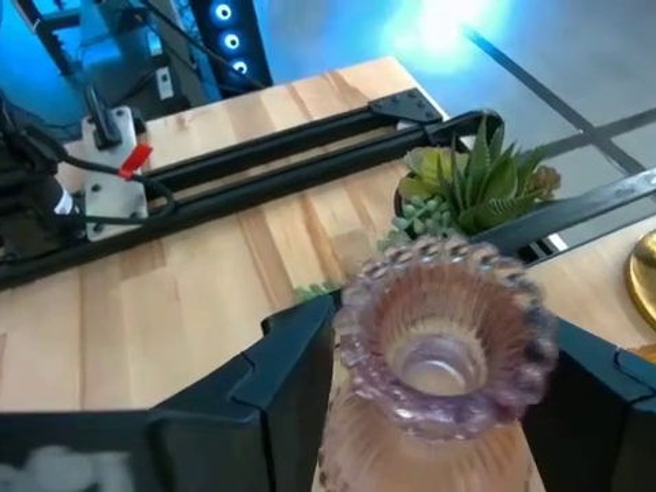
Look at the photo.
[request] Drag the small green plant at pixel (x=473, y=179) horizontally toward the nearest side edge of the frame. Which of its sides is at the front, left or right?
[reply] Right.
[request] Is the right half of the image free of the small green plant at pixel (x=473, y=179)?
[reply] No.
